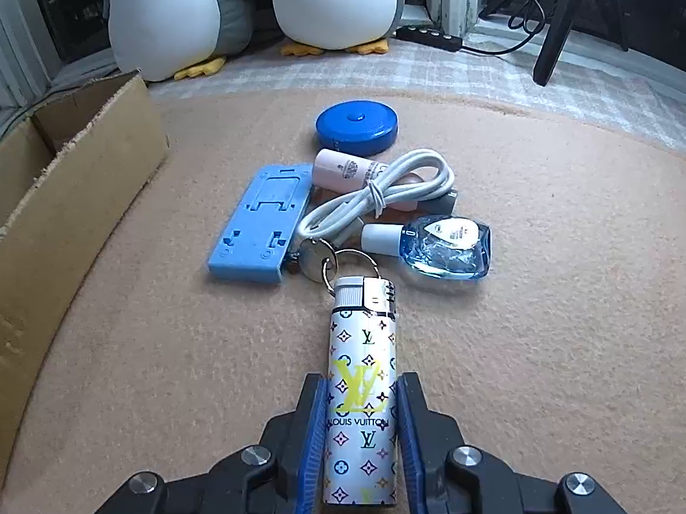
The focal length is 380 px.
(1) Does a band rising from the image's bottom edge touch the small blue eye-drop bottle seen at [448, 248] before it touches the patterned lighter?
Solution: No.
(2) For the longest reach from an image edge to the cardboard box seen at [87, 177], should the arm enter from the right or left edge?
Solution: Right.
